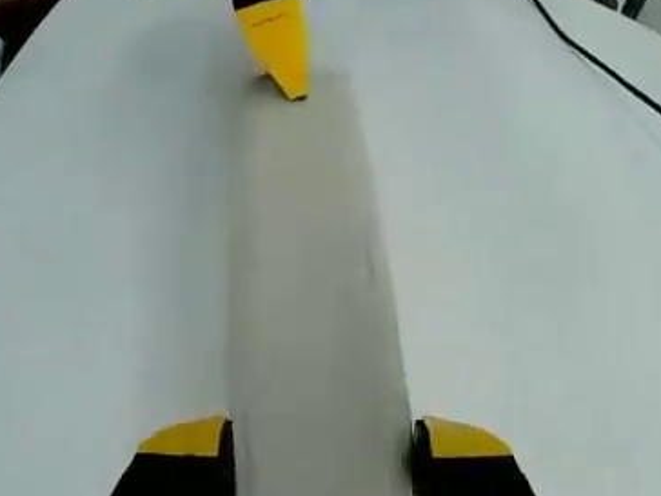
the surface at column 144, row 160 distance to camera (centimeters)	18.0
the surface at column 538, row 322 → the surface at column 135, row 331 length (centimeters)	17.8
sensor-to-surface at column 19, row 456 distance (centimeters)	10.4
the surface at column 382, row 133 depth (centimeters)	20.3
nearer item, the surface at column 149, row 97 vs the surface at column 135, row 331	surface at column 135, row 331
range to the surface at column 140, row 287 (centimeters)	14.8
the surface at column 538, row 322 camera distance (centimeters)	15.9
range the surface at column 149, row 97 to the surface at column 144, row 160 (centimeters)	5.5
